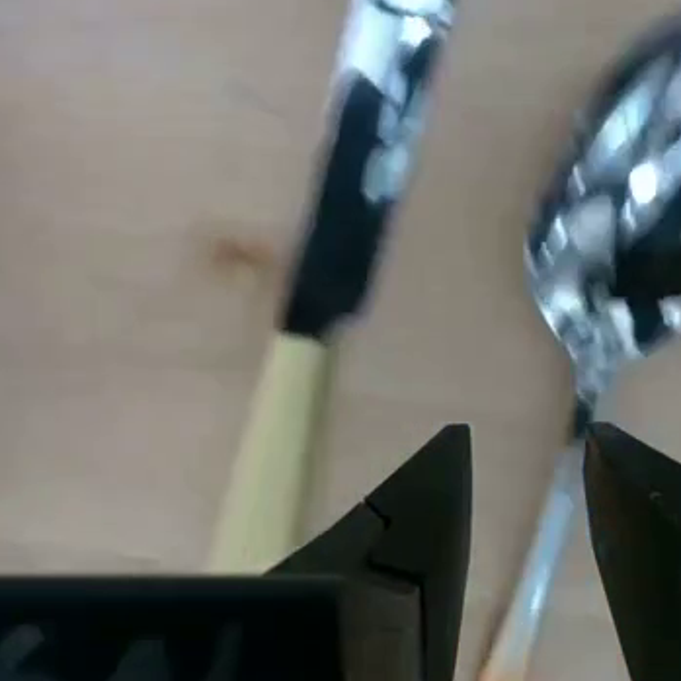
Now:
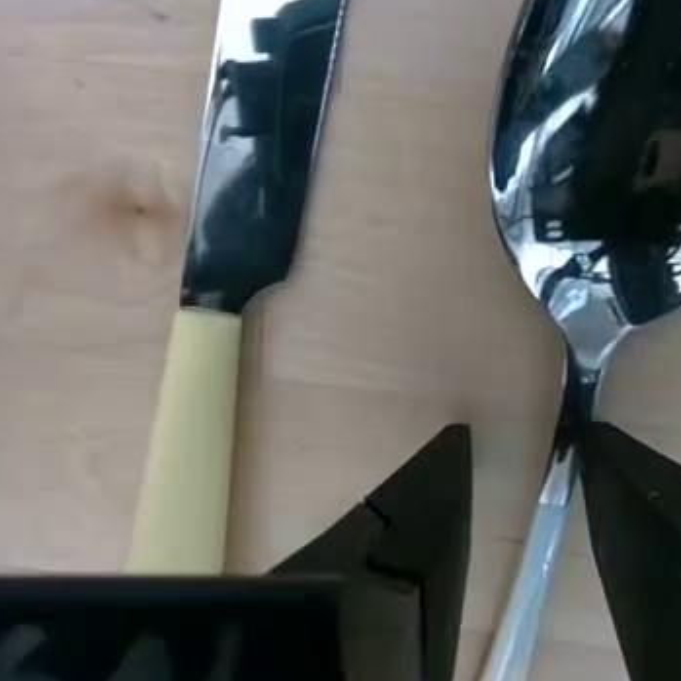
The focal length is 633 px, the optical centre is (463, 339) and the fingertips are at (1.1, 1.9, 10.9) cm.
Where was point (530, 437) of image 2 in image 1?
[540, 447]
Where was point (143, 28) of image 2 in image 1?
[263, 119]
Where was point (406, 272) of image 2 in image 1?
[450, 317]
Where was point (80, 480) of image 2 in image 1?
[183, 480]
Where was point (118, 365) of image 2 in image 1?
[216, 379]
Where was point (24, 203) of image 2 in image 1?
[153, 247]
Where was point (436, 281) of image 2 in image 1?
[472, 325]
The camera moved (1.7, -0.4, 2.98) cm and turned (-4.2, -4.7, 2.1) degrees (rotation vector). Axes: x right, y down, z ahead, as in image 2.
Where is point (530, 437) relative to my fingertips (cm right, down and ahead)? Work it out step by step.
Match in image 1: (540, 447)
Lens distortion: small
With the camera's turn undone = (540, 447) rotated by (4.2, 4.7, -2.1) degrees = (595, 397)
Shift in x = 595 − 530 = 65 px
Pixels from centre = 595 − 463 = 132 px
Depth = (focal length × move right − pixels from centre × move ahead) / shift = (633 × 1.7 − 132 × 2.98) / 65 = (1076.1 − 393.36) / 65 = 682.74 / 65 = 10.5 cm
Right of the camera = (x − centre x) × depth / focal length = (530 − 463) × 10.5 / 633 = 1.1 cm
Down from the camera = (y − centre y) × depth / focal length = (437 − 339) × 10.5 / 633 = 1.6 cm
From the fingertips = (right, down, depth) − fingertips = (1.1, 1.6, 10.5) − (1.1, 1.9, 10.9) = (0.0, -0.3, -0.4) cm
Would the fingertips close on that exact spot? yes
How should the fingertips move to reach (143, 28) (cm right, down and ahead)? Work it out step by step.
Match in image 1: (263, 119)
Lens distortion: small
With the camera's turn undone = (263, 119) rotated by (4.2, 4.7, -2.1) degrees = (305, 78)
Shift in x = 305 − 143 = 162 px
Pixels from centre = 305 − 463 = -158 px
Depth = (focal length × move right − pixels from centre × move ahead) / shift = (633 × 1.7 − (-158) × 2.98) / 162 = (1076.1 − (-470.84)) / 162 = 1546.94 / 162 = 9.5 cm
Right of the camera = (x − centre x) × depth / focal length = (143 − 463) × 9.5 / 633 = -4.8 cm
Down from the camera = (y − centre y) × depth / focal length = (28 − 339) × 9.5 / 633 = -4.7 cm
From the fingertips = (right, down, depth) − fingertips = (-4.8, -4.7, 9.5) − (1.1, 1.9, 10.9) = (-5.9, -6.6, -1.4) cm
Would the fingertips close on that exact spot? no
